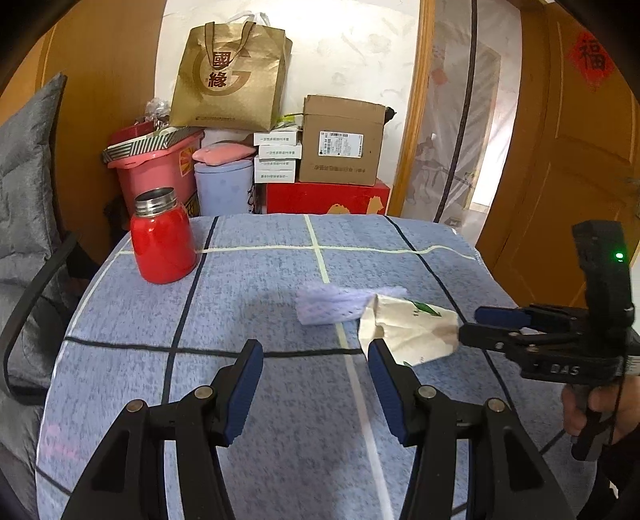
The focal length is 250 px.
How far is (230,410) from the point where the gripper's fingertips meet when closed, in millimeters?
67

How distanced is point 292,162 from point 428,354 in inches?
24.59

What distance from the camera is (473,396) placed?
0.583 ft

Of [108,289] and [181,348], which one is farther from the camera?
[108,289]

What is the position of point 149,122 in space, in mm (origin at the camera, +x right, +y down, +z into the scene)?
(-486, -456, 477)

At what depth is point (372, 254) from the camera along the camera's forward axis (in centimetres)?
34.2

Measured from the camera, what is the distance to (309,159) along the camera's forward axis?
0.65 m

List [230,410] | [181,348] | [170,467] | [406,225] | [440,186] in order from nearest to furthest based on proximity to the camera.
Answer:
1. [230,410]
2. [170,467]
3. [181,348]
4. [406,225]
5. [440,186]

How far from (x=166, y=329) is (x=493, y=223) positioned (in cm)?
167.0

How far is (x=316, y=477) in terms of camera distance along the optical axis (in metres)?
0.13

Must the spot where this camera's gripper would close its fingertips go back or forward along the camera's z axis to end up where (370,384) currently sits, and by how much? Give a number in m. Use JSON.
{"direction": "forward", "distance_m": 0.058}

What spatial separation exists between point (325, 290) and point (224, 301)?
0.11 metres

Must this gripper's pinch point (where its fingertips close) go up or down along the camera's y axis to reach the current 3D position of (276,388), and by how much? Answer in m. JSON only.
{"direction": "down", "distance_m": 0.050}

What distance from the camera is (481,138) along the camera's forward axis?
98.0 cm

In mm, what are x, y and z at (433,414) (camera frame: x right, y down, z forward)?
(37, 43, 64)

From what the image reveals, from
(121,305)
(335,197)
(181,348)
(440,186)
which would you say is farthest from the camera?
(440,186)

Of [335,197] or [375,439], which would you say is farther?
[335,197]

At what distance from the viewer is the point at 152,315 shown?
0.708 ft

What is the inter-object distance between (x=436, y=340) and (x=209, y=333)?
209 mm

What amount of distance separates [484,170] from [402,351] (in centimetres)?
147.2

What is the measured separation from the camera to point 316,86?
0.65 m

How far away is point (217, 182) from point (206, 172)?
45 mm

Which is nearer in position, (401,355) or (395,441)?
(395,441)

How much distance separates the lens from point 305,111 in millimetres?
556

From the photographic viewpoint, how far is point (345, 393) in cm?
18.0

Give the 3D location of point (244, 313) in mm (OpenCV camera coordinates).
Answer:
(-72, 34, 236)

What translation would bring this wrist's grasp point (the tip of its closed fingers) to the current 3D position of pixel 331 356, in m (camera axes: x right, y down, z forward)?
(0.013, 0.032, 0.077)
